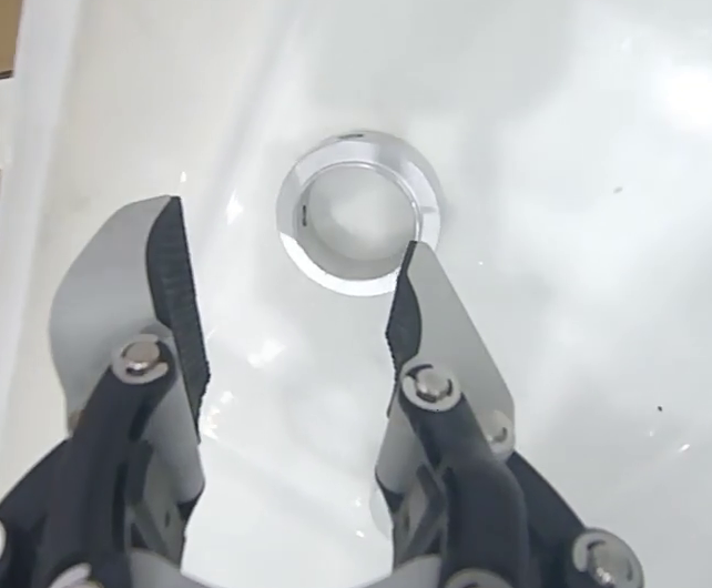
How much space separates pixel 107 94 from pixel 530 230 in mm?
145

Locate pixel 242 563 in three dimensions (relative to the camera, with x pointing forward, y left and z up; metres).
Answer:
(0.273, 0.058, -0.138)

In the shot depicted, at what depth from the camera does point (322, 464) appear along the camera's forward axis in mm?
227

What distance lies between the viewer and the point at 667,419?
0.610 ft

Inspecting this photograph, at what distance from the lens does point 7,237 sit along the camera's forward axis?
20.5 cm

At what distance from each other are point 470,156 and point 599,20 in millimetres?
46

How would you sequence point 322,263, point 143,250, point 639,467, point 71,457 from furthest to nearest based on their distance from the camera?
point 639,467
point 322,263
point 143,250
point 71,457

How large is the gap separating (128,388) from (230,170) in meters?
0.11

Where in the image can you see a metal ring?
(356,149)

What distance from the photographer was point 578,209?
0.519 ft

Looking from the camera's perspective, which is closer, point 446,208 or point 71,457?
point 71,457

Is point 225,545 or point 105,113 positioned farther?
point 225,545

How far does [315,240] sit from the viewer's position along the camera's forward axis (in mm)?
176

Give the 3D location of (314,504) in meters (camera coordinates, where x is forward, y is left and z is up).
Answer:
(0.240, 0.019, -0.093)

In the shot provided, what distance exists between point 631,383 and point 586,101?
0.09 meters

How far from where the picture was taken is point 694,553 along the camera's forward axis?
0.693 ft

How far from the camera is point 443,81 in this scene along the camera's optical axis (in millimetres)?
148

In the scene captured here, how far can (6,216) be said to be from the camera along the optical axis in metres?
0.20
